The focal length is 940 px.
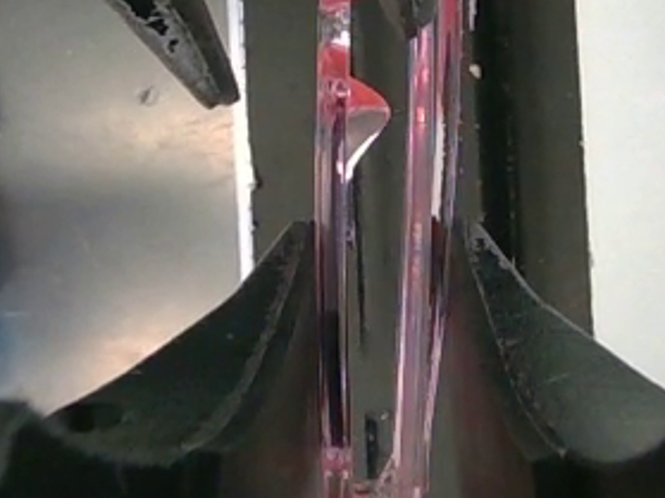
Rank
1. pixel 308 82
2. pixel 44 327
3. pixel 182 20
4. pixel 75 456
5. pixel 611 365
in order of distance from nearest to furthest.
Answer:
pixel 75 456 → pixel 611 365 → pixel 182 20 → pixel 308 82 → pixel 44 327

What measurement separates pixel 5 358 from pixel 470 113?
328mm

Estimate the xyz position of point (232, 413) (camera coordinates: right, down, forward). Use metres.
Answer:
(-0.008, 0.013, 0.078)

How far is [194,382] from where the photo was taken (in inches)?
3.41

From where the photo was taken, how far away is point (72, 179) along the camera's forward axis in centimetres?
51.2

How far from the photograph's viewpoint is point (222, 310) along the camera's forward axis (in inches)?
4.18

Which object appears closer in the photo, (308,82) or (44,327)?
(308,82)

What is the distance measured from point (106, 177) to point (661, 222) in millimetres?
291

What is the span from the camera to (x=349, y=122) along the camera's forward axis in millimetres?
146

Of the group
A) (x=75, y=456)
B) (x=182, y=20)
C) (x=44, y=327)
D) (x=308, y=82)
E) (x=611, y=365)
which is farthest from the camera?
(x=44, y=327)

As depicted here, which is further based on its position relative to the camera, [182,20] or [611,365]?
[182,20]

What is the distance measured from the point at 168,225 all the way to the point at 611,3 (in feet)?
0.807

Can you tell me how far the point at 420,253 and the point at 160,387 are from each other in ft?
0.194

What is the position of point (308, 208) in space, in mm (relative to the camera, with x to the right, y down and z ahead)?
(-10, -19, 421)

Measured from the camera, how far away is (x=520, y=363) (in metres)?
0.089

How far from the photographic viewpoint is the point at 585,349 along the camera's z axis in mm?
93

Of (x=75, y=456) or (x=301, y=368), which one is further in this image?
(x=301, y=368)

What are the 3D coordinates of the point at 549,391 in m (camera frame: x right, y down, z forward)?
(0.019, 0.012, 0.081)

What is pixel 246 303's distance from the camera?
0.108 m

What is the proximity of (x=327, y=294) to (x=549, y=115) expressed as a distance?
0.855 ft

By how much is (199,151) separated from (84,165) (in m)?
0.083

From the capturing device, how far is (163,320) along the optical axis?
482mm

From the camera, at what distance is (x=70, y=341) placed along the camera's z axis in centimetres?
52.5
